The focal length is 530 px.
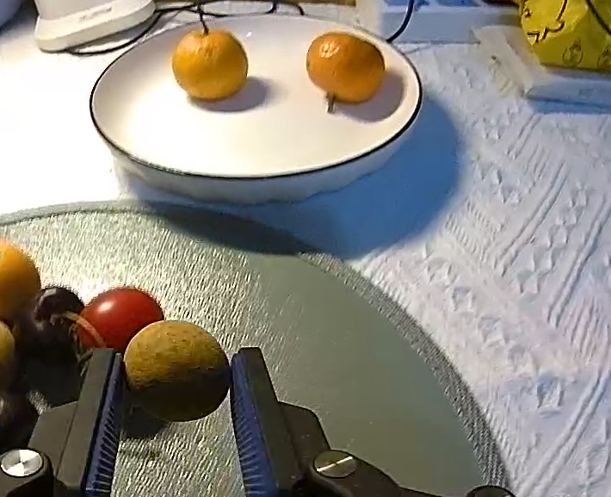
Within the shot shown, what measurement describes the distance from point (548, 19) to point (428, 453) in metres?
0.276

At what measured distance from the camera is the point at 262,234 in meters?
0.226

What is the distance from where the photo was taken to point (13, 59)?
0.353 metres

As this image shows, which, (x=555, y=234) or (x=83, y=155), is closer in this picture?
(x=555, y=234)

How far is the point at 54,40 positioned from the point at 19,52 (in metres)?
0.038

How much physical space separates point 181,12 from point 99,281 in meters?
0.296

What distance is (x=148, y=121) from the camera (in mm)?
277

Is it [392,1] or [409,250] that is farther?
[392,1]

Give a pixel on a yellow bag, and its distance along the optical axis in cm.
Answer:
(587, 14), 27.3 cm

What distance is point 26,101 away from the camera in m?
0.308

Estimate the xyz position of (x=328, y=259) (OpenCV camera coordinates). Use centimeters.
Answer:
(0.9, 0.5, 21.6)

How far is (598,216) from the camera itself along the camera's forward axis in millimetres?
241

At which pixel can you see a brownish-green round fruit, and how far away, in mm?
[176, 368], 110 mm

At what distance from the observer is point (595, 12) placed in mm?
267

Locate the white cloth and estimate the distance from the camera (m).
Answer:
(570, 307), 0.203 m

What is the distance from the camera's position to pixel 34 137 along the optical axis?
0.914ft

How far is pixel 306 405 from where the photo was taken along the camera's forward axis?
171 millimetres

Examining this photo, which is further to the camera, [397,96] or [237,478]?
[397,96]

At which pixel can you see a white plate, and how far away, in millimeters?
(183,151), 260 millimeters

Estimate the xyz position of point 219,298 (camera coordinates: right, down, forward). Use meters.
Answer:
(-0.032, 0.019, 0.201)

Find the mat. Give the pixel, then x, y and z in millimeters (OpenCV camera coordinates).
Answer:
(311, 316), at (3, 25, 197)

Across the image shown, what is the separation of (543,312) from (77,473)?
186mm
